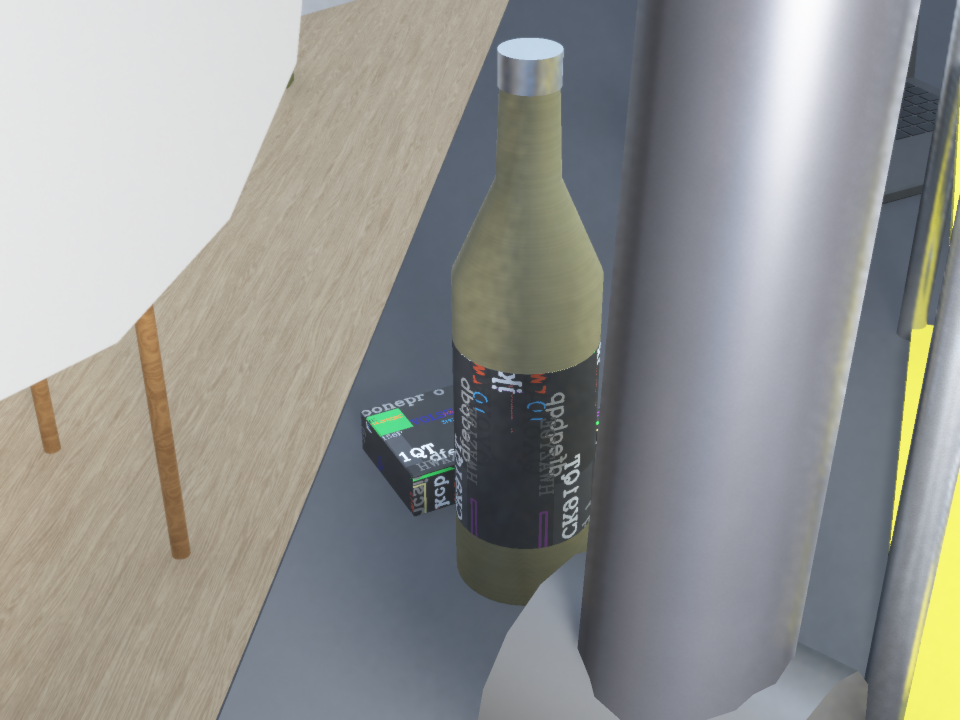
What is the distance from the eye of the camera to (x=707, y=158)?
0.366 m

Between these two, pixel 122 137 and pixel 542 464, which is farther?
pixel 542 464

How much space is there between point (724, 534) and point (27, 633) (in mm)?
1683

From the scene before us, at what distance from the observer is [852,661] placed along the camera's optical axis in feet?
2.331

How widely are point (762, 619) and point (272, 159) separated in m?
2.972

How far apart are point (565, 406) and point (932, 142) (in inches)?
15.05

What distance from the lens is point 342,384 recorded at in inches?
96.42

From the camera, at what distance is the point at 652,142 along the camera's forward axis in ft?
1.236

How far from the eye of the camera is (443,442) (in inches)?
32.52

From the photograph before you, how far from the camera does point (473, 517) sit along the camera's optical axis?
73.1 cm

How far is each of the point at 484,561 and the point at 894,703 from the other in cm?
23.6

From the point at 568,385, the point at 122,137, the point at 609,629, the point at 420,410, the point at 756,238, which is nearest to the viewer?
the point at 122,137

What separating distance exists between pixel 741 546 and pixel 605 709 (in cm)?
8.8

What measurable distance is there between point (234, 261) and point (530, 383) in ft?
7.401

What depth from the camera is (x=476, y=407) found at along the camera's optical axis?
69.1 cm

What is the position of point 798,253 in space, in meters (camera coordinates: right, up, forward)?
(0.087, 0.029, 0.375)

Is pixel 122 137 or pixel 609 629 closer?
pixel 122 137

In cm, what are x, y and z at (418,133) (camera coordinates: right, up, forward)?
(-15.4, 56.8, 343.0)

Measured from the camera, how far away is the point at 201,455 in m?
2.268

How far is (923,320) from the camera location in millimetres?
974

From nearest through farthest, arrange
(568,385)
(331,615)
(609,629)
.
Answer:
(609,629), (568,385), (331,615)

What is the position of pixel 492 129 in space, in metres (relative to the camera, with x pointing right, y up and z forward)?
(0.012, 0.222, 1.321)

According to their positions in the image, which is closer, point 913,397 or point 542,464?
point 542,464
